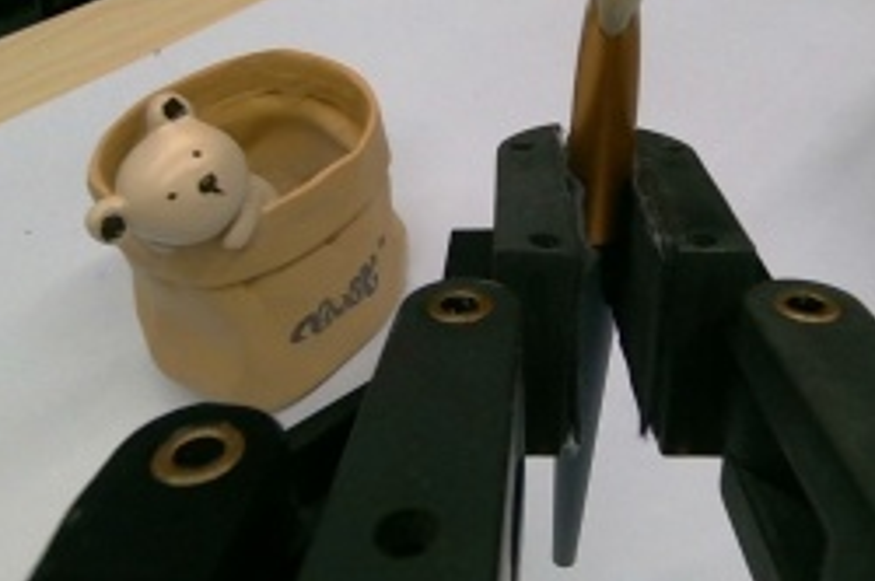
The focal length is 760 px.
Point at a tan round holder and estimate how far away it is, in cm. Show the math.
Location: (257, 316)
Edge pixels: (129, 265), (391, 199)
Span in pixels = sqrt((391 - 129)^2 + (265 - 199)^2) = 270 px
Real span ≈ 7.0 cm
Depth = focal length * real span / span in pixels = 760 * 7.0 / 270 = 19.7 cm
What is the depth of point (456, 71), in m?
0.350
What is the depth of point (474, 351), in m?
0.068
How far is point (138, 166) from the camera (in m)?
0.163
